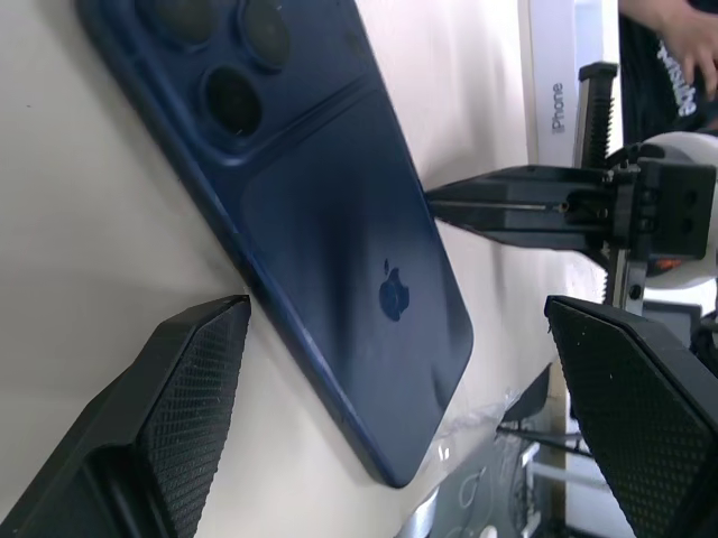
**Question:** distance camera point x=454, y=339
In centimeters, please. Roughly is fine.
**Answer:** ~16 cm

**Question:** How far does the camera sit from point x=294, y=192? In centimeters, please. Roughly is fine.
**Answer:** ~10 cm

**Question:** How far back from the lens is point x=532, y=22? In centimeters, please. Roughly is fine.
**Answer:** ~24 cm

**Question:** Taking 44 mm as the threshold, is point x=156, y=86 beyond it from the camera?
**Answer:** yes

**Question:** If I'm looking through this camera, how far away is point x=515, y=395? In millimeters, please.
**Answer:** ~234 mm

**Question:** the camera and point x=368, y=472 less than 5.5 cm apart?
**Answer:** no

